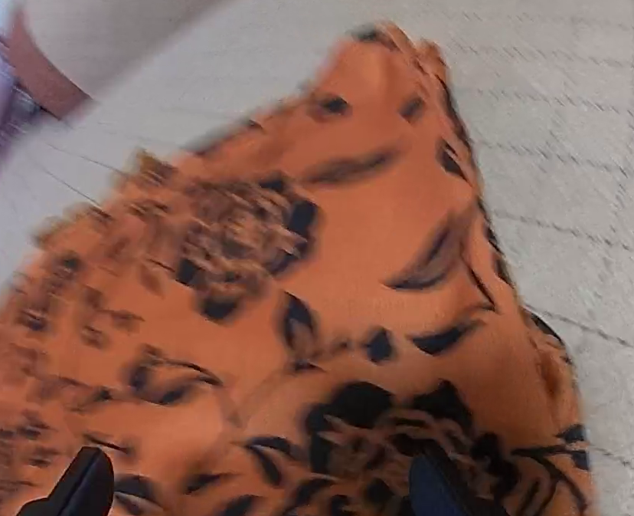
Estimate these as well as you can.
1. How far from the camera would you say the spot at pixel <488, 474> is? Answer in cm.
11.3
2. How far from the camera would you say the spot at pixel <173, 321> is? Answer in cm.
20.5
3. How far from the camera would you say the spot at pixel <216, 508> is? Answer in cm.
14.1
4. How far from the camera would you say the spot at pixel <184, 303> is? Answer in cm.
20.9
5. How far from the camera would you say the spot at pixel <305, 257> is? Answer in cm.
18.5
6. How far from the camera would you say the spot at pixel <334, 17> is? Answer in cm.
34.2
